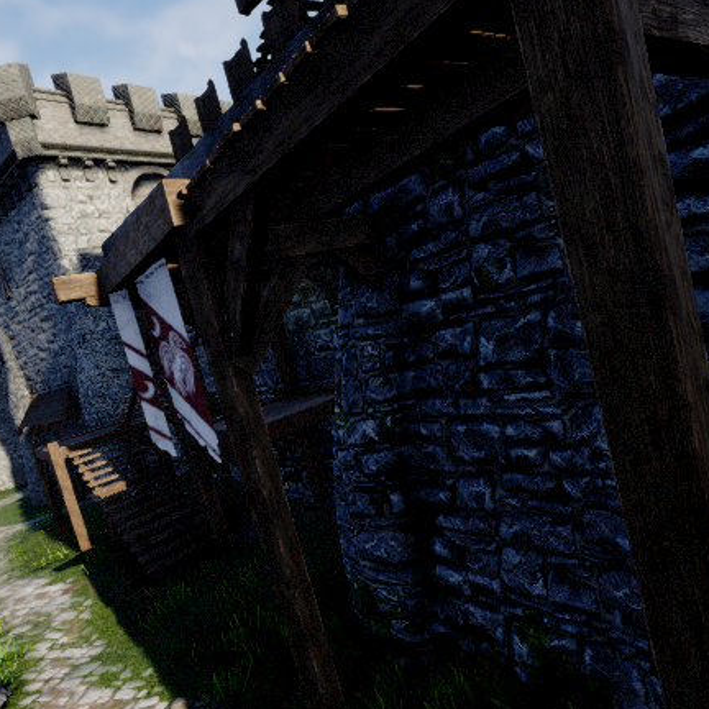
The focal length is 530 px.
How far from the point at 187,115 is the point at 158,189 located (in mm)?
22633

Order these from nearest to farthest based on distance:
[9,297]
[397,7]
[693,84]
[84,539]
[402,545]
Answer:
[397,7], [693,84], [402,545], [84,539], [9,297]

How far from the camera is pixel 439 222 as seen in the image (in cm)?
577

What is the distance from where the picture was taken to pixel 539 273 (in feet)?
16.2

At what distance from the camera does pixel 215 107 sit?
48.0ft

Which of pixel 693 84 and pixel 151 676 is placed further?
pixel 151 676

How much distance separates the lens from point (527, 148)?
4933mm

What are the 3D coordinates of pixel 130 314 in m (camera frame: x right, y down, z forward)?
(-3.30, -0.58, 7.63)

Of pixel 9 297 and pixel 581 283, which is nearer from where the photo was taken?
pixel 581 283

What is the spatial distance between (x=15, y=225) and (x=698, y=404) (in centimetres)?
2638

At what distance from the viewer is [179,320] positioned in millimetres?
6818

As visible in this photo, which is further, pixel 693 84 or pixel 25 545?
pixel 25 545

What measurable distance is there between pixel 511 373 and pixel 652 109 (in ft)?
11.2

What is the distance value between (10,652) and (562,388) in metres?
10.7

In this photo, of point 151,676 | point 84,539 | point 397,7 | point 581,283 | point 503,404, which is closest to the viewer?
point 581,283

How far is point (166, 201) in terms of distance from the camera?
486 centimetres

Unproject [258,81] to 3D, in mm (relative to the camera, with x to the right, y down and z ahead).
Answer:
(-2097, -5915, 11588)

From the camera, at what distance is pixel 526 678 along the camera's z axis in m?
5.29

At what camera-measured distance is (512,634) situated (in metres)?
5.32

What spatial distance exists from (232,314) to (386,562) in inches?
144

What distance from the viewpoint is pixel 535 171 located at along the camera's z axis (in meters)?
4.92

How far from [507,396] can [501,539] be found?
4.84 feet

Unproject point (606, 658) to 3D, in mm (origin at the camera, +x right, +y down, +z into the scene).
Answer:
(2215, 2687, 4612)
